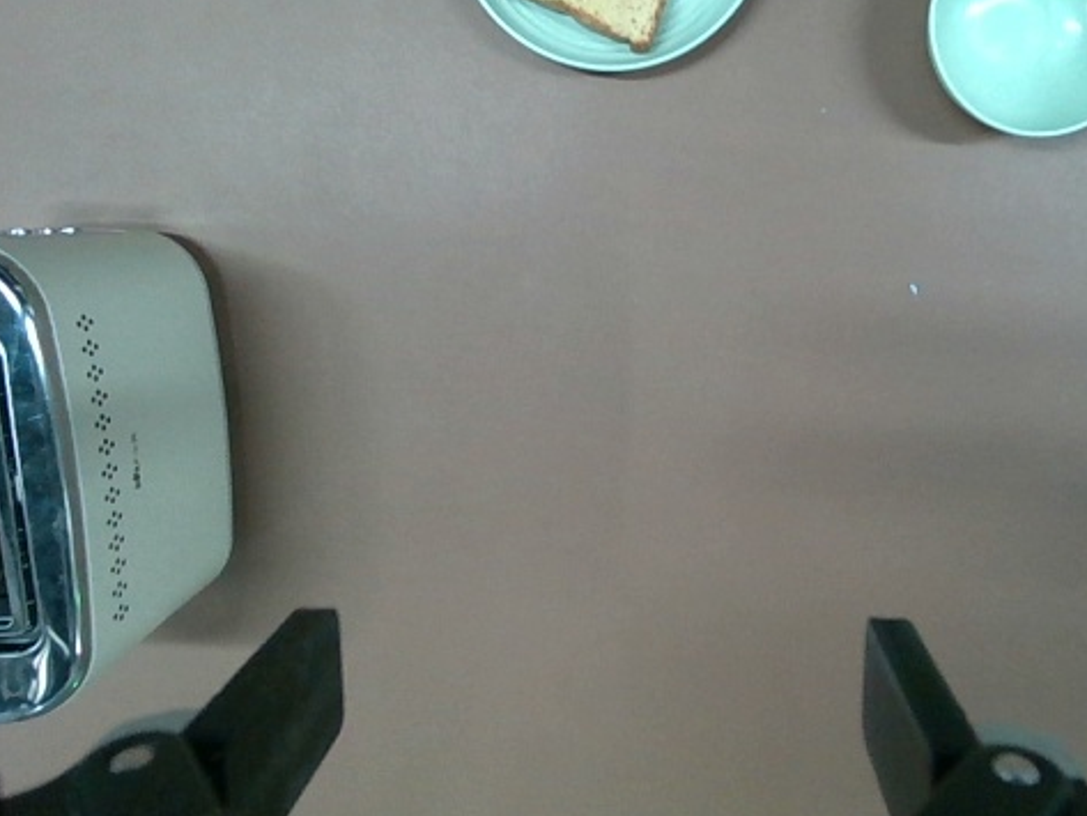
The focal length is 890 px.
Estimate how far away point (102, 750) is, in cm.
10.7
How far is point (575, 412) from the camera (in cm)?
60.8
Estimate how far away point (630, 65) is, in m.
0.563
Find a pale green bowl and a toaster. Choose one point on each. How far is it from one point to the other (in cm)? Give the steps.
Pale green bowl: pixel (1044, 14), depth ≈ 55.3 cm
Toaster: pixel (72, 424), depth ≈ 44.6 cm
Gap in the image plane ≈ 59.0 cm
Depth gap = 55.3 - 44.6 = 10.7 cm
Straight-line distance = sqrt(gap in the image plane^2 + depth gap^2) = sqrt(59.0^2 + 10.7^2) = 60.0 cm
